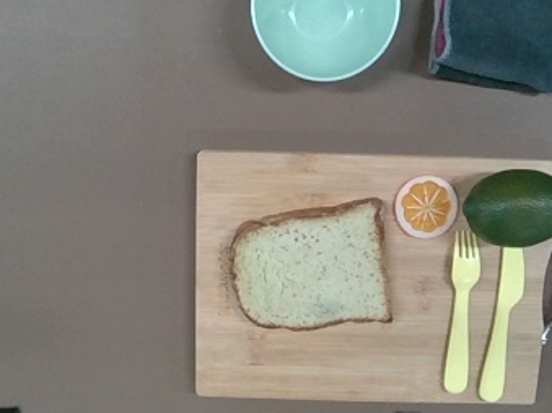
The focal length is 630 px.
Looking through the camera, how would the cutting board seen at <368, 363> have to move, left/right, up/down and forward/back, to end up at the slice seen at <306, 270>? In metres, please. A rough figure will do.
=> Left 0.06 meters, up 0.09 meters, back 0.03 meters.
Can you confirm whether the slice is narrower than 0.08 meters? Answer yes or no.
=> No.
